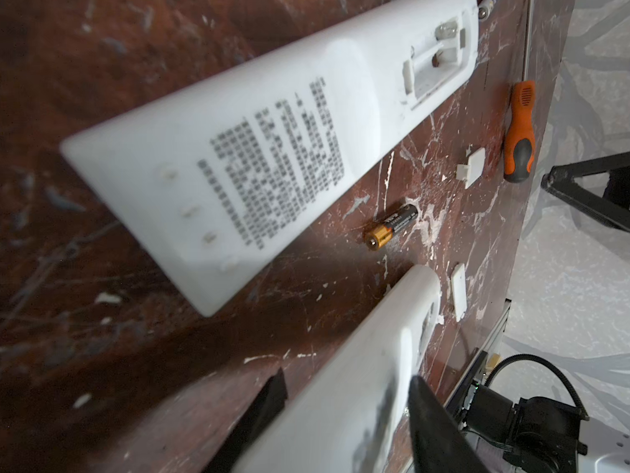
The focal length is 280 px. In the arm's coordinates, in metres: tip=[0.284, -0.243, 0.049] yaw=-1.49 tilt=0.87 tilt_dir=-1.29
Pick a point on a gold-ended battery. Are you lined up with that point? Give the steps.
Gold-ended battery: pixel (377, 238)
Spot straight below the gripper: (343, 394)
Error right in the picture ≈ 0.062 m
Error up in the picture ≈ 0.029 m
Picture right, in the arm's axes = (cos(yaw), sin(yaw)) = (cos(-1.49), sin(-1.49)) = (0.081, -0.997)
Picture up, in the arm's axes = (-sin(yaw), cos(yaw)) = (0.997, 0.081)
Move = error right * picture right + error up * picture up = 0.062 * (0.081, -0.997) + 0.029 * (0.997, 0.081) = (0.034, -0.059) m
New position = tip + move = (0.284, -0.243) + (0.034, -0.059) = (0.318, -0.302) m
Length of the move = sqrt(0.034^2 + (-0.059)^2) = 0.068 m
Lined up (within 0.02 m)? 0.068 >= 0.02, so no
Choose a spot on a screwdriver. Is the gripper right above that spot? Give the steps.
Screwdriver: pixel (519, 140)
Spot straight below the gripper: (343, 394)
Error right in the picture ≈ 0.318 m
Error up in the picture ≈ 0.072 m
Picture right, in the arm's axes = (cos(yaw), sin(yaw)) = (cos(-1.49), sin(-1.49)) = (0.081, -0.997)
Picture up, in the arm's axes = (-sin(yaw), cos(yaw)) = (0.997, 0.081)
Move = error right * picture right + error up * picture up = 0.318 * (0.081, -0.997) + 0.072 * (0.997, 0.081) = (0.098, -0.311) m
New position = tip + move = (0.284, -0.243) + (0.098, -0.311) = (0.382, -0.554) m
Length of the move = sqrt(0.098^2 + (-0.311)^2) = 0.326 m
Lined up (within 0.02 m)? 0.326 >= 0.02, so no
